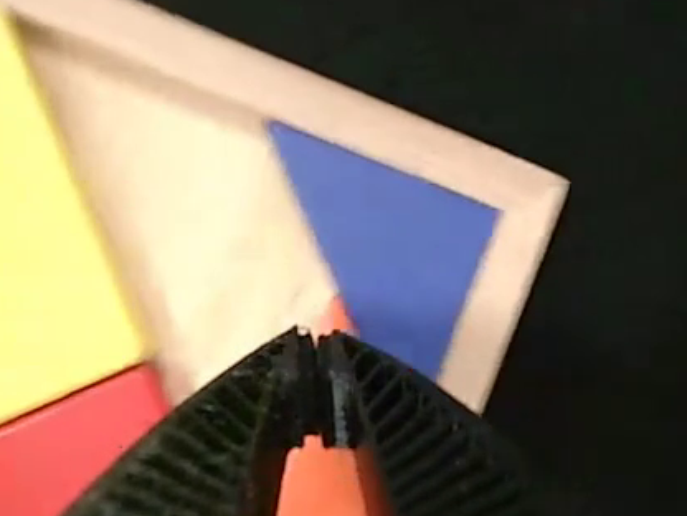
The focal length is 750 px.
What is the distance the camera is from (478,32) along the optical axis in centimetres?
15.5

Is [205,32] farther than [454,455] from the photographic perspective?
Yes

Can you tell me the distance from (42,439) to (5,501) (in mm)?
13

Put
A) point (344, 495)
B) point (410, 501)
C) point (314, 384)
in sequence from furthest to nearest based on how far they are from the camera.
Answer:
point (344, 495), point (314, 384), point (410, 501)

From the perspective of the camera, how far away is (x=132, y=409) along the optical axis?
0.146m

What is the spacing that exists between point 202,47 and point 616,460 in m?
0.119

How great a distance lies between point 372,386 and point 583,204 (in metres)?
0.066

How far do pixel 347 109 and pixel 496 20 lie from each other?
1.47 inches

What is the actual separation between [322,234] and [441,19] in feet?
0.168

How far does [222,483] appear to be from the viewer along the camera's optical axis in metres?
0.095

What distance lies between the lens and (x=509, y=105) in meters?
0.155

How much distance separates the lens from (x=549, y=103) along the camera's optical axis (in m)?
0.155

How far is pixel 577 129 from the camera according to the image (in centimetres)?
15.5

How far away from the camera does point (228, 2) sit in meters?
0.153

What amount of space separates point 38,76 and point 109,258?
0.126 feet

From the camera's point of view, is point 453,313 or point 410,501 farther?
point 453,313

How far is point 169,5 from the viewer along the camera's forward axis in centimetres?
15.2

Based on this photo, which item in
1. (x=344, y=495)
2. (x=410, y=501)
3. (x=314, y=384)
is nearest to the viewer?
(x=410, y=501)

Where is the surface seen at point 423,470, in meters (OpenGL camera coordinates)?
(0.010, -0.028, -0.097)

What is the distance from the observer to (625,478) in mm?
153

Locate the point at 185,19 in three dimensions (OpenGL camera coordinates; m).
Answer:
(-0.032, 0.048, -0.153)

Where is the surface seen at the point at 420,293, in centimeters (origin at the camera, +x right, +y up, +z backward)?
(1.5, -0.7, -15.1)

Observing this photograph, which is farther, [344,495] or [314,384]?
[344,495]
